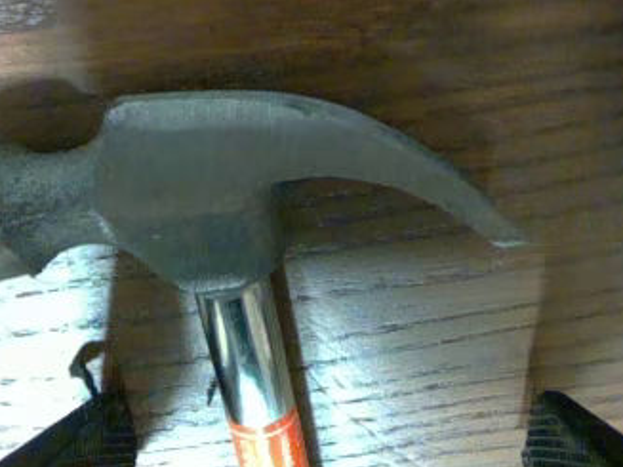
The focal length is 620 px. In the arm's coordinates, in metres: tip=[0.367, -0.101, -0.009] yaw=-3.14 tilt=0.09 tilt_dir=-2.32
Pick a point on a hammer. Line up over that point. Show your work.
Hammer: at (160, 191)
Going straight down, the gripper lands at: (323, 427)
Offset right in the picture ≈ -0.018 m
Offset up in the picture ≈ 0.045 m
Picture right, in the arm's axes = (cos(yaw), sin(yaw)) = (cos(-3.14), sin(-3.14)) = (-1.000, -0.002)
Picture up, in the arm's axes = (-sin(yaw), cos(yaw)) = (0.002, -1.000)
Move = offset right × picture right + offset up × picture up = -0.018 × (-1.000, -0.002) + 0.045 × (0.002, -1.000) = (0.018, -0.045) m
Goal = tip + move = (0.367, -0.101) + (0.018, -0.045) = (0.385, -0.146) m
Length of the move = √(0.018² + (-0.045)²) = 0.048 m
Lined up already (within 0.02 m)? 0.048 ≥ 0.02, so no
